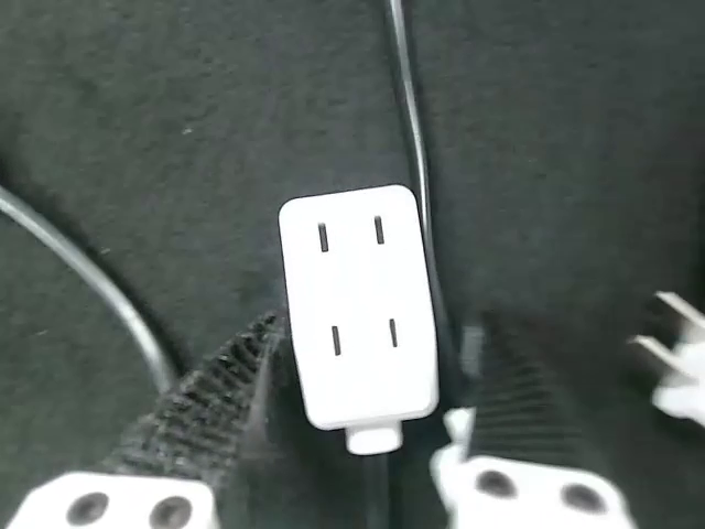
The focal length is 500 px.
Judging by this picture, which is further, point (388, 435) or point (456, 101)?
point (456, 101)

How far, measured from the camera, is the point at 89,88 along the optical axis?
13.2 centimetres

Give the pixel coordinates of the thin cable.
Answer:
[410, 99]

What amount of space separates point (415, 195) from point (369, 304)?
0.03 metres

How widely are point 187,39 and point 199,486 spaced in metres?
0.11

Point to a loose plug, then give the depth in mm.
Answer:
(666, 353), 104 mm

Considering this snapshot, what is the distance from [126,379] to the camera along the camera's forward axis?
12.3 centimetres

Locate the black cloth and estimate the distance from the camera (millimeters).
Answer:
(166, 110), 130 millimeters

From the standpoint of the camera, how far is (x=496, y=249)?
0.396ft

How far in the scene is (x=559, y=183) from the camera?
122mm

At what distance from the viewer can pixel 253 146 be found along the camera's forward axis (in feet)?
0.42

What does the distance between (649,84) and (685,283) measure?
0.161ft

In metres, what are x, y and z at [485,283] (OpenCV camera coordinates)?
(0.033, 0.006, 0.120)

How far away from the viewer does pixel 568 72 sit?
125 mm

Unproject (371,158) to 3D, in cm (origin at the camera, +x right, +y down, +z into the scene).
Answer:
(0.6, -2.5, 12.5)

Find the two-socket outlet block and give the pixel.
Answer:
(355, 310)

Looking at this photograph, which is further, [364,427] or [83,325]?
[83,325]

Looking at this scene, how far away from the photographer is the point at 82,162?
0.426 feet

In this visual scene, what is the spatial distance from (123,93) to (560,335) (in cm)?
12.5

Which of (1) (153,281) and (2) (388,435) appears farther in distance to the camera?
(1) (153,281)

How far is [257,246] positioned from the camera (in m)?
0.12
